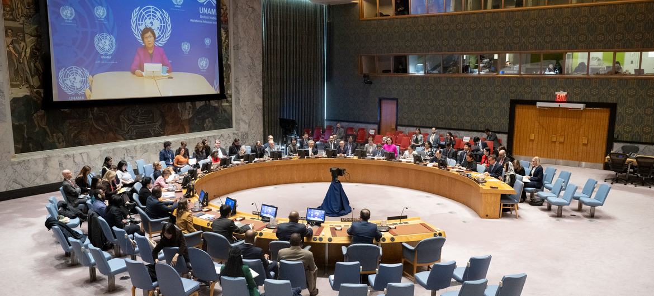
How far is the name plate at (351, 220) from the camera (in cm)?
803.9
